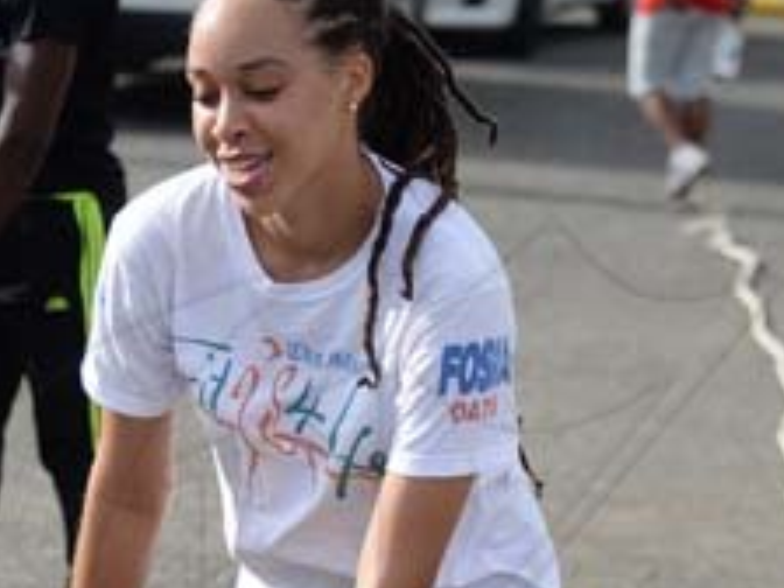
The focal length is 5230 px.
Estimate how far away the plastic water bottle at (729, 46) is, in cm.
2526.3
